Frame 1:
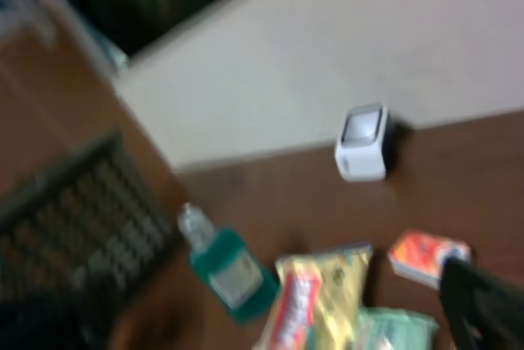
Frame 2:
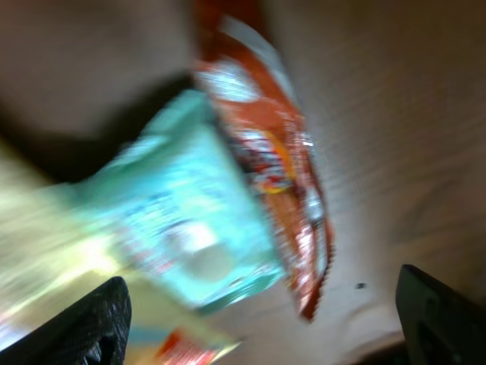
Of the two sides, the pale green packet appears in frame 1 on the right.
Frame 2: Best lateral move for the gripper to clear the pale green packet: right.
